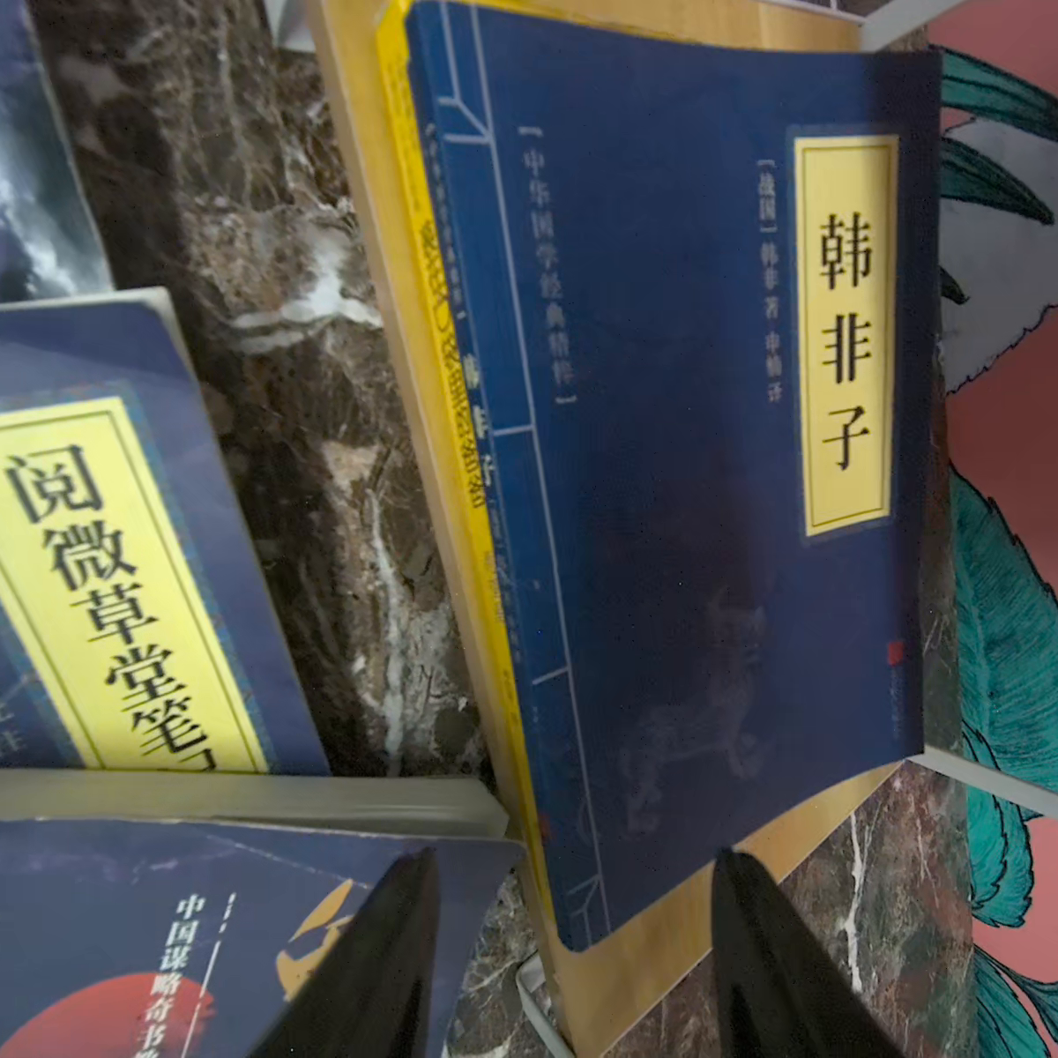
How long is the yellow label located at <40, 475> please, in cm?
7.3 cm, roughly.
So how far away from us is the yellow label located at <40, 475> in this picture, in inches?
It's about 4.1 in away.
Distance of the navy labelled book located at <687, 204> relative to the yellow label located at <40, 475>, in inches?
Estimated: 5.3 in.
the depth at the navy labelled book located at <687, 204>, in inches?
The depth is 5.1 in.
